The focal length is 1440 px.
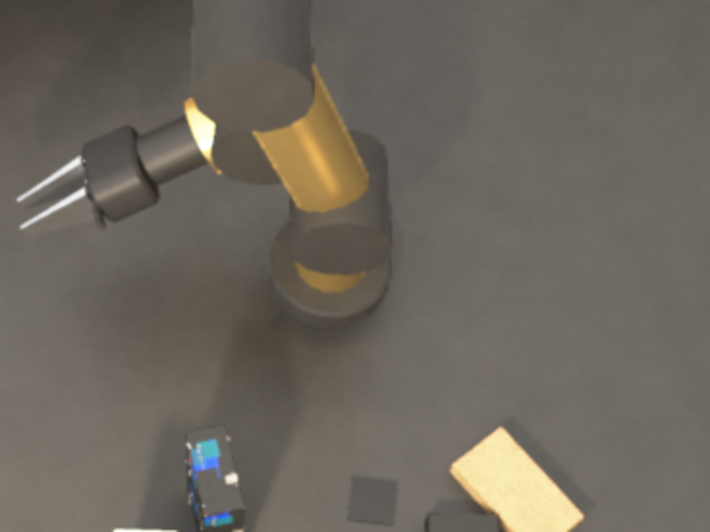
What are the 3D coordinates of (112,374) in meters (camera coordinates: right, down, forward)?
(-0.270, 0.122, 1.605)

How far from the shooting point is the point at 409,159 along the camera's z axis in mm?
1789

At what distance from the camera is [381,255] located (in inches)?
60.68

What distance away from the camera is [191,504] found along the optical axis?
4.969ft

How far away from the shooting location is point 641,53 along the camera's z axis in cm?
190.9

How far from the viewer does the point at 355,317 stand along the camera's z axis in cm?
164.7

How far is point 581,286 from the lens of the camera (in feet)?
5.646

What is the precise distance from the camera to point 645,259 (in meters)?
1.749

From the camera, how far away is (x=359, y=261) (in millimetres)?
1550

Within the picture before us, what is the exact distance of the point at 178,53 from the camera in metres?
1.835
